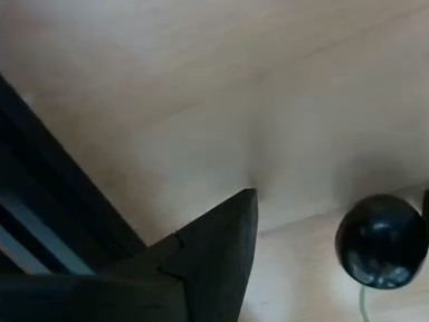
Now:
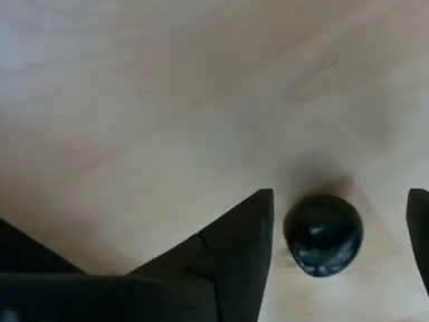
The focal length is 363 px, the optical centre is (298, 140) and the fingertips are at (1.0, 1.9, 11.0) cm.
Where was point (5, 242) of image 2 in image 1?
[64, 177]
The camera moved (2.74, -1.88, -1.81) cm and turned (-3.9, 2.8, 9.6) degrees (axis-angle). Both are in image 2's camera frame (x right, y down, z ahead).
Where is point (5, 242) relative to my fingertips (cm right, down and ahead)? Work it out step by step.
Match in image 1: (64, 177)
Lens distortion: small
With the camera's turn undone = (64, 177) rotated by (3.9, -2.8, -9.6) degrees = (48, 194)
Shift in y = 194 − 242 = -48 px
Pixels from centre = 194 − 140 = 54 px
Depth = (focal length × move down − pixels from centre × move ahead) ÷ shift = (363 × (-1.88) − 54 × (-1.81)) ÷ (-48) = (-682.44 − (-97.74)) ÷ (-48) = -584.7 ÷ (-48) = 12.2 cm
Right of the camera ≈ -10.0 cm
Down from the camera ≈ 3.5 cm
Offset = (right, down, depth) − fingertips = (-10.0, 3.5, 12.2) − (1.0, 1.9, 11.0) = (-11.0, 1.6, 1.2) cm
Would the fingertips close on that exact spot? no
